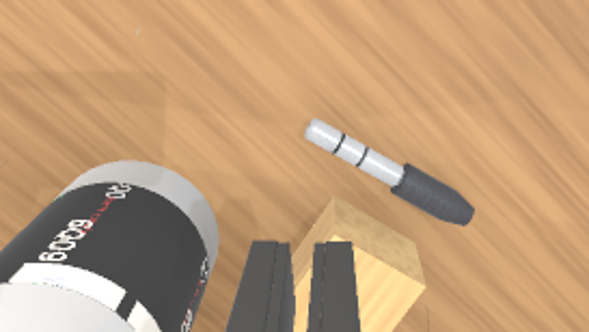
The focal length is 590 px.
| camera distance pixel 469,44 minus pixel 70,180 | -2.4 centimetres. |
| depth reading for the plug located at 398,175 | 16.3 centimetres. |
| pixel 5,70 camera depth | 16.7 centimetres. |
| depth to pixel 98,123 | 17.2 centimetres. |
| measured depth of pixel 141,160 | 17.5 centimetres. |
